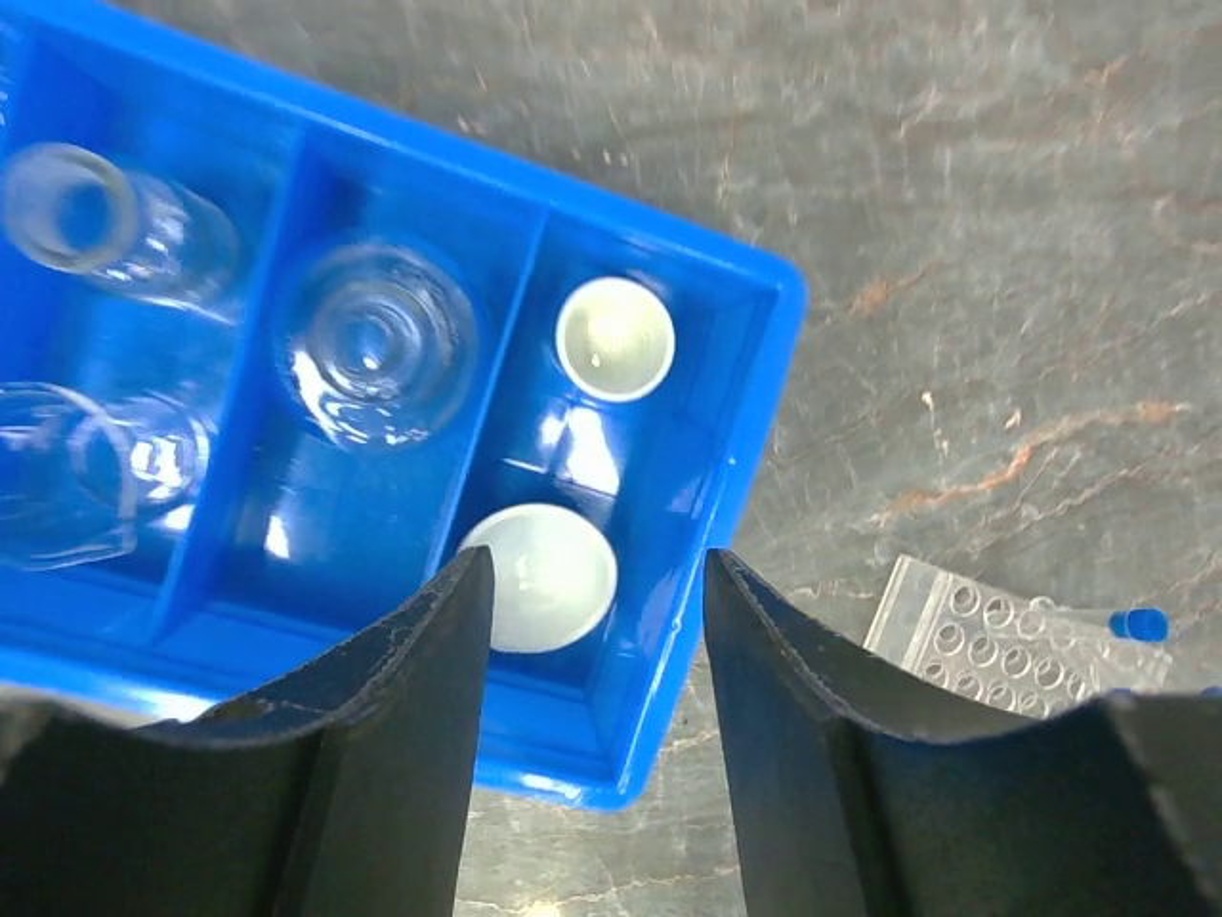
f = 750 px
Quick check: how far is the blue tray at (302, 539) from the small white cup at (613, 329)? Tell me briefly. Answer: I'd say 0.155 m.
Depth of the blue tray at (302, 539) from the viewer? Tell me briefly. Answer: Around 0.309 m.
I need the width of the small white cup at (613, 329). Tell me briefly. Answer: roughly 0.045 m
